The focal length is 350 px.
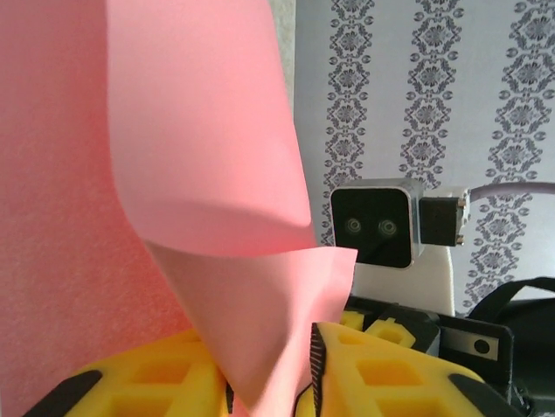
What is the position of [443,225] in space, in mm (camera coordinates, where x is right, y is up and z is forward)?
(79, -8, 164)

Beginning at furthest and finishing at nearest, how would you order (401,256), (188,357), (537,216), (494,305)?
(537,216) → (494,305) → (401,256) → (188,357)

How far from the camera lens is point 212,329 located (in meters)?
0.070

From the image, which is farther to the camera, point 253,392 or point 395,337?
point 395,337

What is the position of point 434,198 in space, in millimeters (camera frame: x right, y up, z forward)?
(76, 5, 166)

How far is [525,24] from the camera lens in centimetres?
49.9

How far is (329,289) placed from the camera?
0.118m

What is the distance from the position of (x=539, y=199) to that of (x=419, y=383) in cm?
61.8

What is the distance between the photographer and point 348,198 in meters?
0.182

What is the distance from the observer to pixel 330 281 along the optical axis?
0.385 ft

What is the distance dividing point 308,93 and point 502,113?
312 millimetres

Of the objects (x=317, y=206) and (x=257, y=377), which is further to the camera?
(x=317, y=206)

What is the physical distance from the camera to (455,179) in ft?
1.895

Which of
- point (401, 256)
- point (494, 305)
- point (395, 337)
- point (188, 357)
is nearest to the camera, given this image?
point (188, 357)

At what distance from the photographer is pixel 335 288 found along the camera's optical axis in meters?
0.122

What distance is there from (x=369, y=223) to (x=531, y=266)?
1.786ft

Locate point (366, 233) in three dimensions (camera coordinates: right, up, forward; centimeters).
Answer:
(4.7, -1.3, 18.1)

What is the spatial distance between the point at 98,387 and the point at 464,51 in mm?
634

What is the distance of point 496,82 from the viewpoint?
0.527 m

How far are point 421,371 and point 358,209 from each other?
4.71 inches

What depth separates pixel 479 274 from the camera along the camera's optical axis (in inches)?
23.56

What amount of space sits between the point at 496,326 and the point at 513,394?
0.069 metres

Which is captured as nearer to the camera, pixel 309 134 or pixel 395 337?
pixel 395 337
